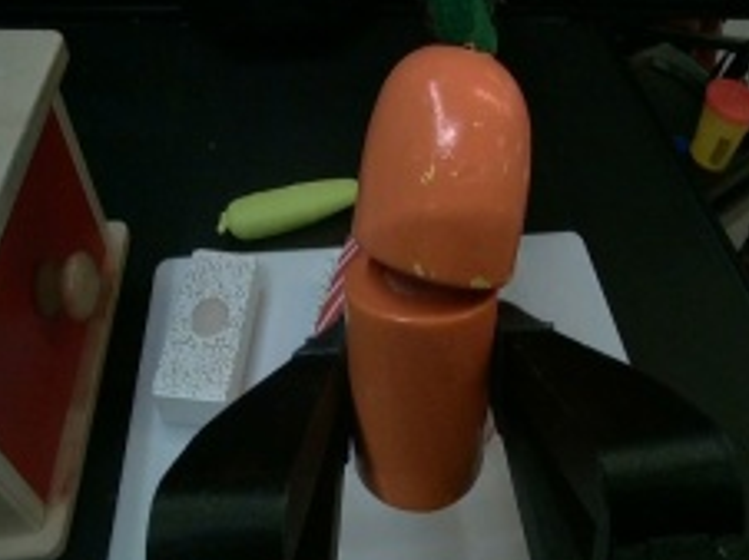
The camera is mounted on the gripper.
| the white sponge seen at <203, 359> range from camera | 25.8cm. |
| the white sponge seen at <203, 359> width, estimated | 3.8cm. |
